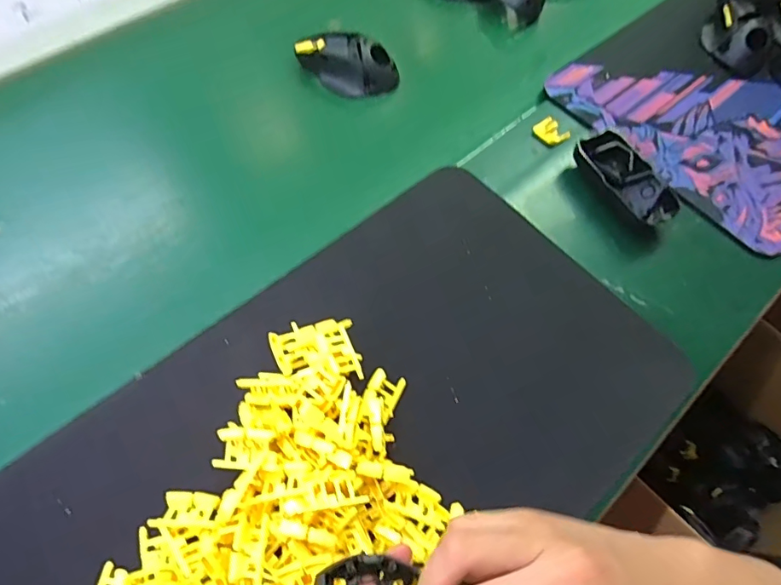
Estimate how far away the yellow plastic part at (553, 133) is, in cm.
50.5
